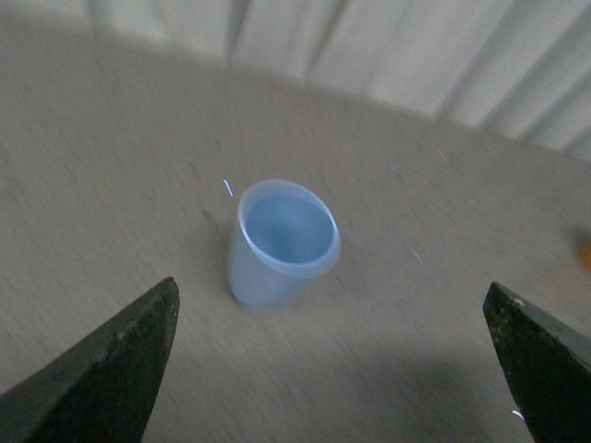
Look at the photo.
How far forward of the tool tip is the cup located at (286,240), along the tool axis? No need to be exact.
20 centimetres

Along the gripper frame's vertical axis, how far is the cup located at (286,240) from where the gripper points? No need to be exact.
down by 11 centimetres

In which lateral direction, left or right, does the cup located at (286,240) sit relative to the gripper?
left

